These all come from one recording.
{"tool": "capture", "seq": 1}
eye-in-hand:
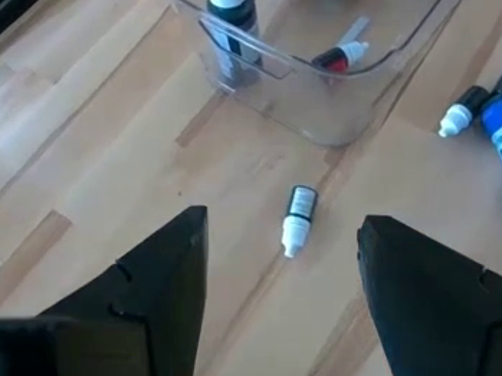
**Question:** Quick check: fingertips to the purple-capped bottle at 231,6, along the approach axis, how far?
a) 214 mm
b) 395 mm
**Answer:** a

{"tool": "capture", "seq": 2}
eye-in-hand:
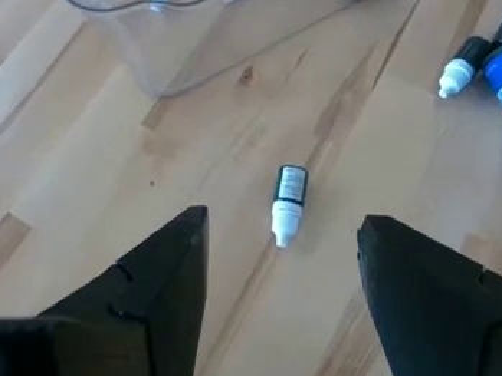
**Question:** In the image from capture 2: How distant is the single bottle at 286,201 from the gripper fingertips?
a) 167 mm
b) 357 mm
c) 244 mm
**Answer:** a

